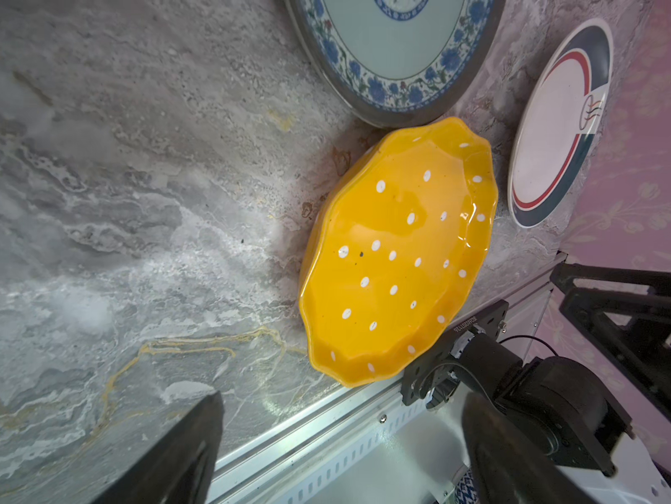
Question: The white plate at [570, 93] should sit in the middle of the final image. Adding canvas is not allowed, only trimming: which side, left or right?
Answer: left

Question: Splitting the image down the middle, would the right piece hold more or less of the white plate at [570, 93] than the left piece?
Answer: more

